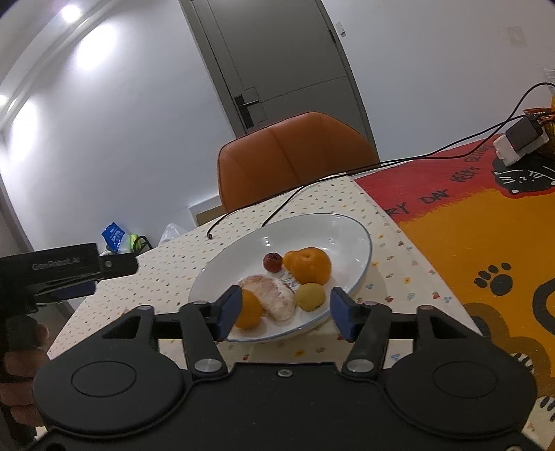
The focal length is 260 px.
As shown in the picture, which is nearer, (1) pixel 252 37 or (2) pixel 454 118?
(2) pixel 454 118

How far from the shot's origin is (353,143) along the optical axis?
707 millimetres

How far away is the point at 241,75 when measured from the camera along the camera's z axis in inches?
56.58

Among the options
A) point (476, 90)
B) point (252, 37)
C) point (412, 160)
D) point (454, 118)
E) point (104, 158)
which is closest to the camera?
point (412, 160)

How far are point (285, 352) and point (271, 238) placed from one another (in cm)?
17.2

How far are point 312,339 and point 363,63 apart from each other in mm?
1531

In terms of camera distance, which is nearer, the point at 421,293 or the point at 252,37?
the point at 421,293

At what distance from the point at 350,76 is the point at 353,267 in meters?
1.651

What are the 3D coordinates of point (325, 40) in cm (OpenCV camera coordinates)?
(26.5, -124.0, 135.4)

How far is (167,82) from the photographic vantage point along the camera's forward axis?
1416 millimetres

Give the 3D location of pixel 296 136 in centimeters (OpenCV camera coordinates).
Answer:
(3.1, -27.6, 73.0)

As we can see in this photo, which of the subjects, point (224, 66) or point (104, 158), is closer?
point (224, 66)

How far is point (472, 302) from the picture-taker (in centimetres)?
16.9

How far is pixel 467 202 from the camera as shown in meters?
0.294

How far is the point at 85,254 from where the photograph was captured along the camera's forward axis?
12.6 cm

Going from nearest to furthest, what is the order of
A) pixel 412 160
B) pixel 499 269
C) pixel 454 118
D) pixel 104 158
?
pixel 499 269 < pixel 412 160 < pixel 454 118 < pixel 104 158

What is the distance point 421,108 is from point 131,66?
1838 mm

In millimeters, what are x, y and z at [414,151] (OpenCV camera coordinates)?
(647, -394, 1147)

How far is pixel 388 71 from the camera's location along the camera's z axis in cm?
101.7

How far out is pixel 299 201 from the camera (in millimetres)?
499

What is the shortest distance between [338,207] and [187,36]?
1.696m

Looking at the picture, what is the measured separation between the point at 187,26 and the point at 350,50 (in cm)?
109.6

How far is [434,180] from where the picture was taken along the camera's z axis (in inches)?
14.99
